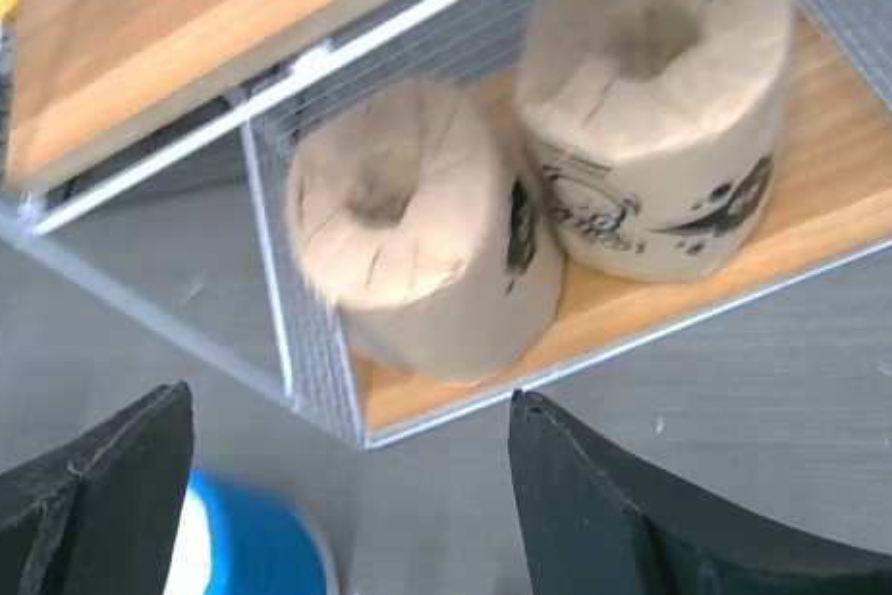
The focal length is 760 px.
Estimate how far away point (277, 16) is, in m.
0.19
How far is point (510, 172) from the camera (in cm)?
31.4
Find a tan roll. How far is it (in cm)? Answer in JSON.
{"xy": [419, 232], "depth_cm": 29.7}
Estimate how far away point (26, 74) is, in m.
0.23
